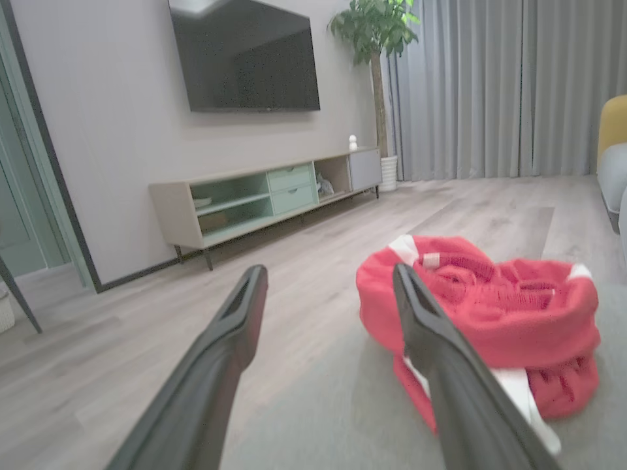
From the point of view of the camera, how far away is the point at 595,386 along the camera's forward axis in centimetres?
22.3

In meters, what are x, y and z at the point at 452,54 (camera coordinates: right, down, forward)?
(1.470, -1.906, 3.328)

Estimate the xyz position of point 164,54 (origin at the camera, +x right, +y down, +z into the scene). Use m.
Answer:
(-0.845, -1.027, 1.863)

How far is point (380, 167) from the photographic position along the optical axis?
308.4 cm

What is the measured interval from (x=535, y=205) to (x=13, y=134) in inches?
137.80

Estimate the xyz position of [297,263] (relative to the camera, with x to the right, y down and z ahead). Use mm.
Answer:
(-84, 155, 1738)

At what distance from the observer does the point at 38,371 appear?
1.080 m

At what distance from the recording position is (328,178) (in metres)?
2.869

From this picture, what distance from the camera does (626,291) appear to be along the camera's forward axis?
0.356 meters

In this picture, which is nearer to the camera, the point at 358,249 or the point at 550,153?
the point at 358,249

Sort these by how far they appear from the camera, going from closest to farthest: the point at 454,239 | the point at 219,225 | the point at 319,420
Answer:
1. the point at 319,420
2. the point at 454,239
3. the point at 219,225

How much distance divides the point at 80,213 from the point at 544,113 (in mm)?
3789

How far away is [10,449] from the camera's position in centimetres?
75.7

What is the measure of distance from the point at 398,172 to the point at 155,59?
9.719 feet

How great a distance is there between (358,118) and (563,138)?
1.979m

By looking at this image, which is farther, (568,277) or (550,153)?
(550,153)

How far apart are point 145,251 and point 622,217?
2282 mm

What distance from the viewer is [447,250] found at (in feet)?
1.103

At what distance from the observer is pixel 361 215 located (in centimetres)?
255.3

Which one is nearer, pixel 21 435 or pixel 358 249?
pixel 21 435

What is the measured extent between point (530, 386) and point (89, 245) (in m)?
1.967

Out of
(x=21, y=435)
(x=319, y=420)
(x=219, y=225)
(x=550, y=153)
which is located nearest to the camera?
(x=319, y=420)

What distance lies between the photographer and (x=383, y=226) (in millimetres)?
2169
